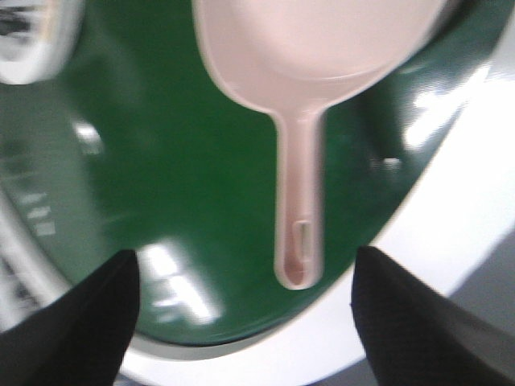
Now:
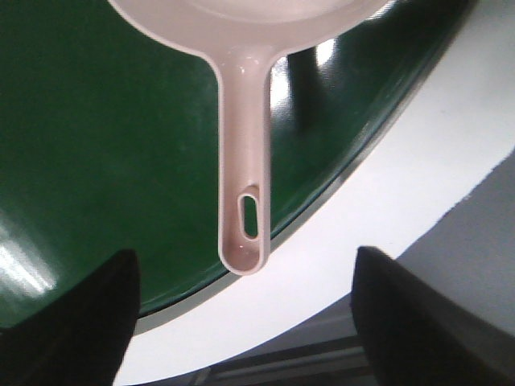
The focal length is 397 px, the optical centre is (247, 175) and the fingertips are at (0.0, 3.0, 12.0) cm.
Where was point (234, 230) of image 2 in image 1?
[294, 251]
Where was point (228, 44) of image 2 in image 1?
[293, 101]
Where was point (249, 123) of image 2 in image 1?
[305, 163]
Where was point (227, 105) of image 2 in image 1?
[289, 150]
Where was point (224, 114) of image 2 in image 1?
[287, 157]
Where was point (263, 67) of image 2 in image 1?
[315, 117]
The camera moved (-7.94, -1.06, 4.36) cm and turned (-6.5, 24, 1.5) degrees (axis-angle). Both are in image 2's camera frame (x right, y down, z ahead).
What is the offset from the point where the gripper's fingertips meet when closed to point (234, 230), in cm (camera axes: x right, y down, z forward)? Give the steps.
Match in image 1: (294, 251)
Lens distortion: small
With the camera's turn undone = (294, 251) rotated by (6.5, -24, -1.5) degrees = (126, 207)
Shift in x = 126 - 234 = -108 px
Pixels from centre = 126 - 247 = -121 px
Depth = (focal length × move right - pixels from centre × move ahead) / shift = (397 × (-7.94) - (-121) × 4.36) / (-108) = (-3152.18 - (-527.56)) / (-108) = -2624.62 / (-108) = 24.3 cm
Right of the camera = (x - centre x) × depth / focal length = (234 - 247) × 24.3 / 397 = -0.8 cm
Down from the camera = (y - centre y) × depth / focal length = (230 - 175) × 24.3 / 397 = 3.4 cm
From the fingertips = (right, down, depth) - fingertips = (-0.8, 3.4, 24.3) - (0.0, 3.0, 12.0) = (-0.8, 0.4, 12.3) cm
Would the fingertips close on that exact spot? no
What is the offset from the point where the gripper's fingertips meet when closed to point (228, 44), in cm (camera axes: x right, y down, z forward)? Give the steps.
Match in image 1: (293, 101)
Lens distortion: small
With the camera's turn undone = (293, 101) rotated by (6.5, -24, -1.5) degrees = (119, 49)
Shift in x = 119 - 228 = -109 px
Pixels from centre = 119 - 247 = -128 px
Depth = (focal length × move right - pixels from centre × move ahead) / shift = (397 × (-7.94) - (-128) × 4.36) / (-109) = (-3152.18 - (-558.08)) / (-109) = -2594.1 / (-109) = 23.8 cm
Right of the camera = (x - centre x) × depth / focal length = (228 - 247) × 23.8 / 397 = -1.1 cm
Down from the camera = (y - centre y) × depth / focal length = (44 - 175) × 23.8 / 397 = -7.9 cm
From the fingertips = (right, down, depth) - fingertips = (-1.1, -7.9, 23.8) - (0.0, 3.0, 12.0) = (-1.1, -10.9, 11.8) cm
Would the fingertips close on that exact spot? no
